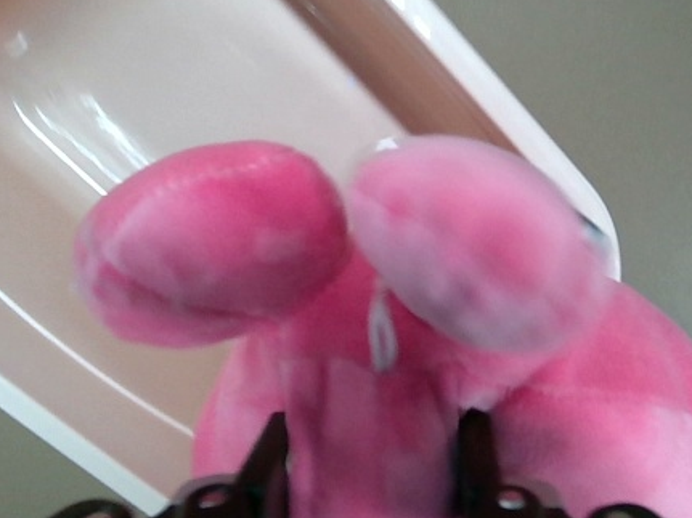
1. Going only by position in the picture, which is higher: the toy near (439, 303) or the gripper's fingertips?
the toy near (439, 303)
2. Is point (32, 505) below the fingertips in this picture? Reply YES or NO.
YES
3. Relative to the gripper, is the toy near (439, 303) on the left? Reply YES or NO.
NO
